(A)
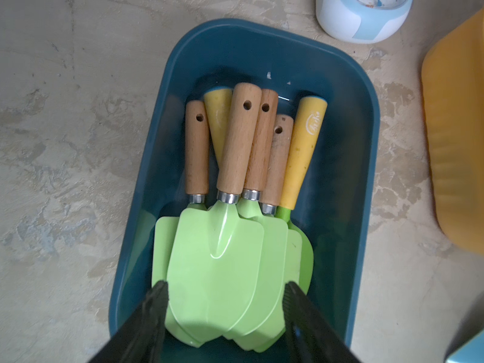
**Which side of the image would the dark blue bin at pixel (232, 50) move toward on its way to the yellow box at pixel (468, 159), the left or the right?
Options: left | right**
right

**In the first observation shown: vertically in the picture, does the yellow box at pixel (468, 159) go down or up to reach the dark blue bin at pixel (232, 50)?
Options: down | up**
up

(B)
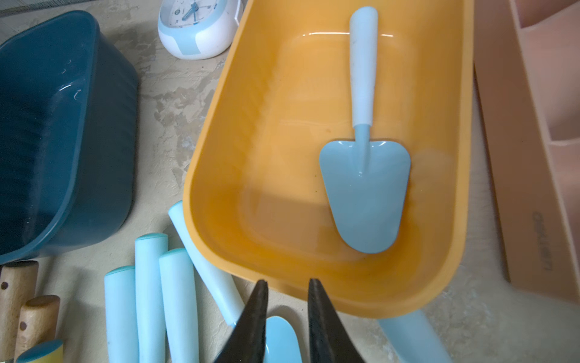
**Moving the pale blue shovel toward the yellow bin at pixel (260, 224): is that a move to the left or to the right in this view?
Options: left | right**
left

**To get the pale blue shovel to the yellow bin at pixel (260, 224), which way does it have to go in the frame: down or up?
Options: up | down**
down

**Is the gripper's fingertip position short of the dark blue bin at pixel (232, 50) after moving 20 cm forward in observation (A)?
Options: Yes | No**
No

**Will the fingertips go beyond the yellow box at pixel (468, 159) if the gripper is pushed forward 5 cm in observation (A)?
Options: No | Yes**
No

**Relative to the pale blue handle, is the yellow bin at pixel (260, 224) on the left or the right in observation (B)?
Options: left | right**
left

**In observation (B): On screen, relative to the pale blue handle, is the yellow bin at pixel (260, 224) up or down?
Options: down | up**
down

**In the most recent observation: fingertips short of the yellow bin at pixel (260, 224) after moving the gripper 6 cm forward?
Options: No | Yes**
Yes

